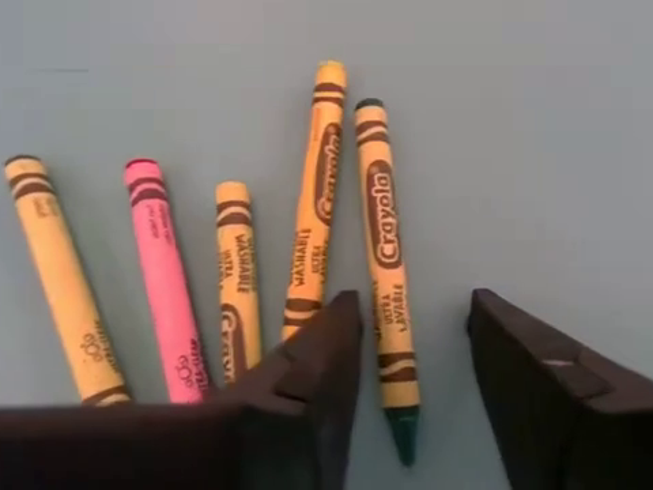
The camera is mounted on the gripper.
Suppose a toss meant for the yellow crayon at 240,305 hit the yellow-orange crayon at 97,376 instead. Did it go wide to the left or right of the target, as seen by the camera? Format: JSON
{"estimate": "left"}
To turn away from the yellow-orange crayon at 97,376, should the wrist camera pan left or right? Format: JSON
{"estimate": "right"}
